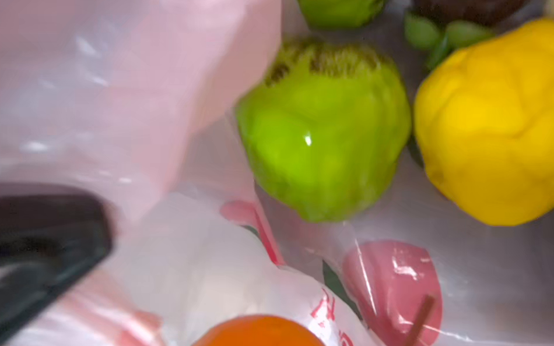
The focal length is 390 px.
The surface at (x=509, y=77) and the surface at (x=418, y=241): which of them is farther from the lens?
That's the surface at (x=418, y=241).
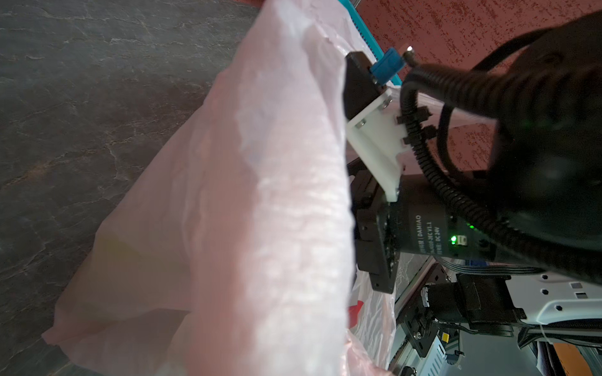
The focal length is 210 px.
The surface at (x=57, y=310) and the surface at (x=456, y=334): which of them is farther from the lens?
That's the surface at (x=456, y=334).
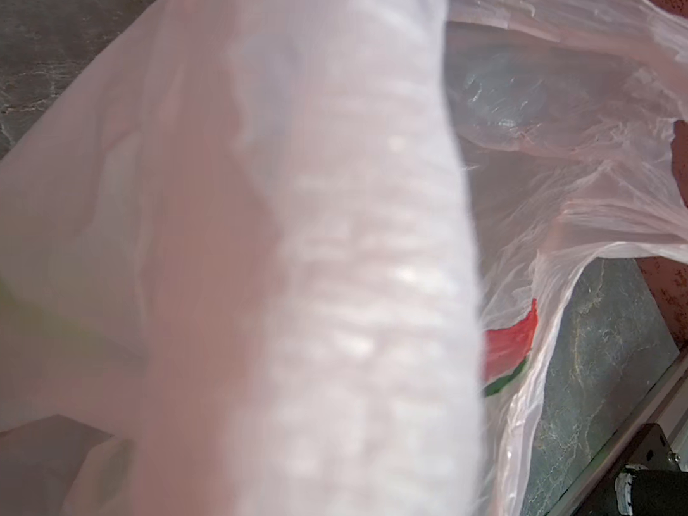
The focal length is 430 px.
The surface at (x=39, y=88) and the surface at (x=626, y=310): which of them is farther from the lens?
That's the surface at (x=626, y=310).
